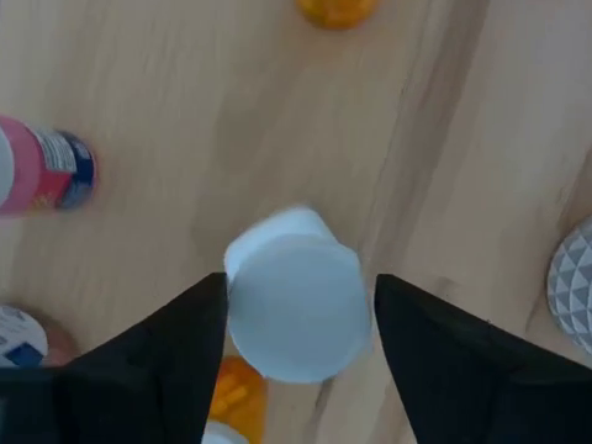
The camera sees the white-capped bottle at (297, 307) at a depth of 10.4 cm.
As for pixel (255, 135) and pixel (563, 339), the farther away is pixel (563, 339).
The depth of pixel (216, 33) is 18.0 cm.
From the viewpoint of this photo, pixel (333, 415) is 35.0 cm away.
